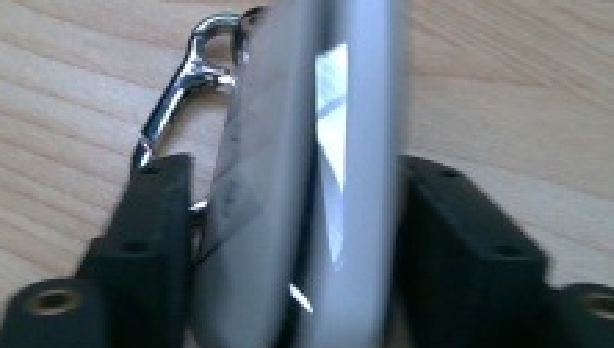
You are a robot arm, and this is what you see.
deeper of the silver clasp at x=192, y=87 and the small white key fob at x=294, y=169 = silver clasp
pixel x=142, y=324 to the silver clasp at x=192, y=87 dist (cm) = 6.8
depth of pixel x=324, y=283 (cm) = 7.6
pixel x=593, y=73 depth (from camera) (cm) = 13.7
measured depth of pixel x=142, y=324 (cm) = 6.9
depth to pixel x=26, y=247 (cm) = 10.7
